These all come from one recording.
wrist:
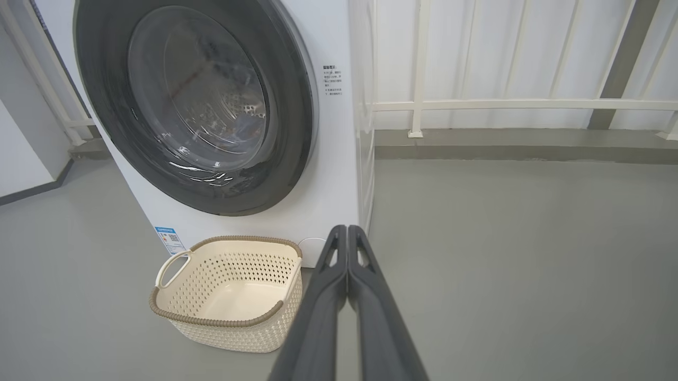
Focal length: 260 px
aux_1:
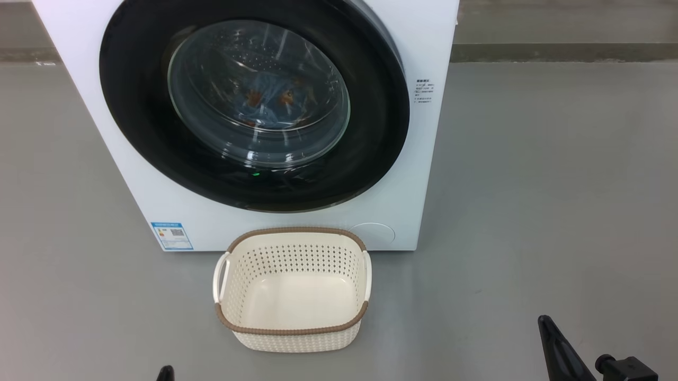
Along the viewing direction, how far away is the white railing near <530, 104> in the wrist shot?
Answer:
113.8 cm
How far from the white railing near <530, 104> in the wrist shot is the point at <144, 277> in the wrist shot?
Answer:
157.5 cm
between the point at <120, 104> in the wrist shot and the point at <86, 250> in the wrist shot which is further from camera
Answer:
the point at <86, 250> in the wrist shot
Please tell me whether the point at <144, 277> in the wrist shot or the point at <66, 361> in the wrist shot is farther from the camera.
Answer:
the point at <144, 277> in the wrist shot
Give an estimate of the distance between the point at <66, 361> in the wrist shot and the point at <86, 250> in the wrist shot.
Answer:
45.6 cm
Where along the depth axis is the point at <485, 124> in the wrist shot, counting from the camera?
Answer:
129.7 cm
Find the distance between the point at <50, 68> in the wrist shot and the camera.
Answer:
138.4 cm
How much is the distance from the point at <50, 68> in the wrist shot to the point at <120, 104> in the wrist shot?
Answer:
156.4 cm
